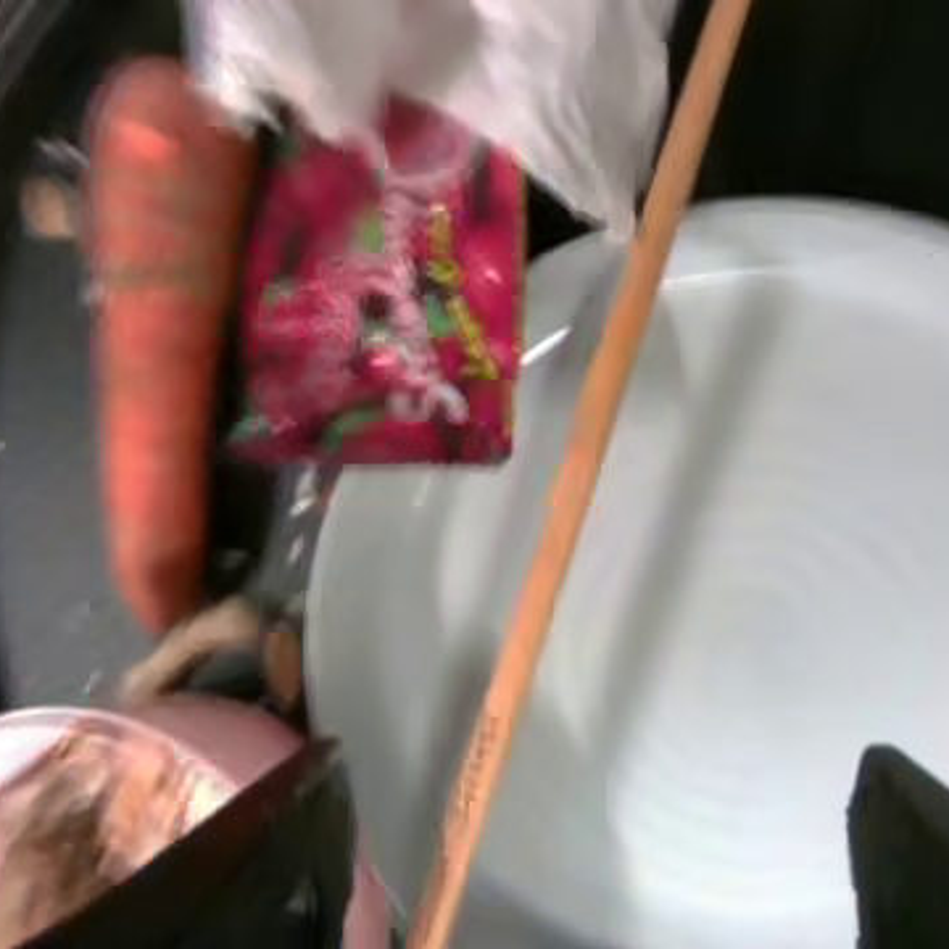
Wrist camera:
After a horizontal flip of the picture, would the red wrapper near column 373, row 291 sit further to the right or left than the carrot near column 159, row 344?
A. right
B. left
=> B
Which side of the red wrapper near column 373, row 291 needs a block so the carrot near column 159, row 344 can't slide sideways into it, right or left, from the camera's view?
A. left
B. right
=> A
If the pale plate near column 939, row 528 were pushed to the right in the image, would it end up nearer the photo's centre?
A. yes
B. no
=> B
Cutting away the image from the bottom up, is the carrot near column 159, row 344 gone before the wooden chopstick near column 570, row 502?
A. yes
B. no
=> B
